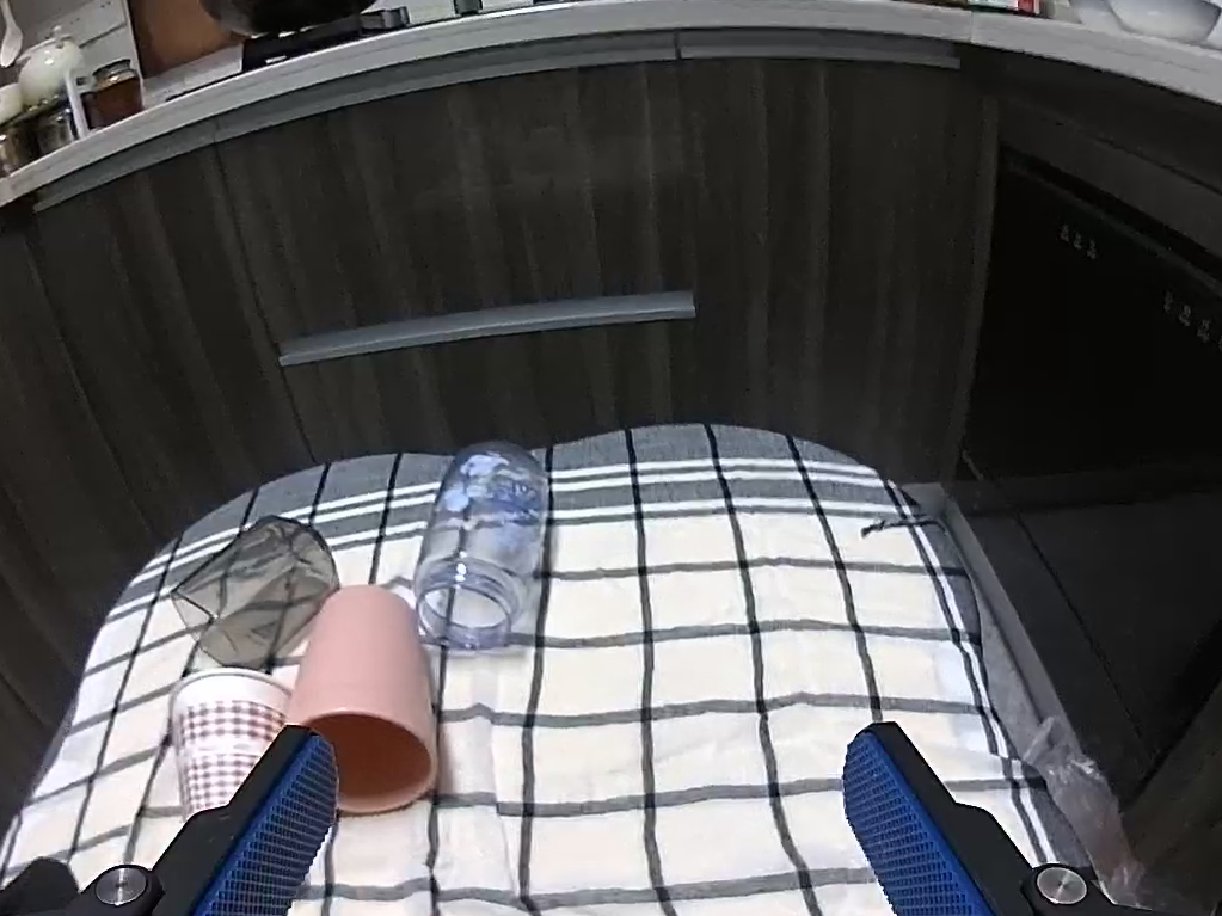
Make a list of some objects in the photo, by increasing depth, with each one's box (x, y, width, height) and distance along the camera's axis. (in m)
1. checkered paper cup: [170, 669, 118, 147]; 0.309 m
2. pink cup: [288, 586, 149, 228]; 0.320 m
3. clear glass cup: [415, 443, 133, 208]; 0.396 m

